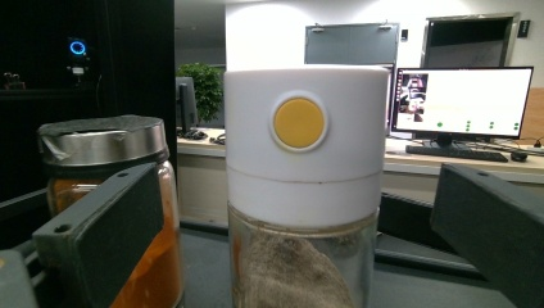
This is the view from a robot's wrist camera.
Jaw opening for the round yellow button @ <299, 118>?
around 0.016 m
How far away from the viewer does the dark-lidded jar @ <91, 148> sit?
around 0.128 m
